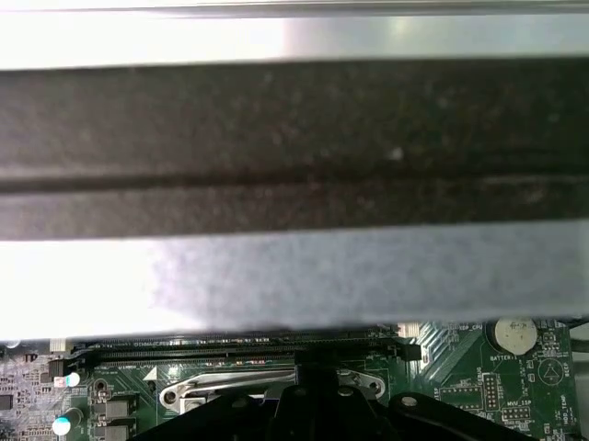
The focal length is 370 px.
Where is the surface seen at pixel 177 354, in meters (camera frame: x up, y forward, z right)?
(-0.059, 0.166, -0.054)

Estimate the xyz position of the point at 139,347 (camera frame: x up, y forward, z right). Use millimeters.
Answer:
(-55, 161, -69)

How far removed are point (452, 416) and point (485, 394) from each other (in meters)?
0.05

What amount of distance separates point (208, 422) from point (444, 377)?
11.0 centimetres

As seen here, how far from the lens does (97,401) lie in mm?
164

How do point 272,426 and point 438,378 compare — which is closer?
point 272,426

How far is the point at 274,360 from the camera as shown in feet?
0.54

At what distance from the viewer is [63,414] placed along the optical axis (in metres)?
0.16

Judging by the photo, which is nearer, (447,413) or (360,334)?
(447,413)

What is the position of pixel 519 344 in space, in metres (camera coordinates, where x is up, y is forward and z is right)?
(-0.055, 0.165, 0.103)

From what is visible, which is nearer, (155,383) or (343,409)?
(343,409)

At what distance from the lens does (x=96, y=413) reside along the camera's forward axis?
16.4 cm

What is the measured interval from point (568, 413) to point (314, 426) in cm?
13.3

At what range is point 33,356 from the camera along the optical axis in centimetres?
16.6

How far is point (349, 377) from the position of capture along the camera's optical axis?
0.535 ft

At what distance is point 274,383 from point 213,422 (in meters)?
0.04

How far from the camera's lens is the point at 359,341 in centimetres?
16.5

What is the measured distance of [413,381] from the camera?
0.553 feet

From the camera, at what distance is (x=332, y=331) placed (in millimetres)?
162

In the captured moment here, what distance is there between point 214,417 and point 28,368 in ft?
0.33

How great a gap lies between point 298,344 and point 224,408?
44 millimetres
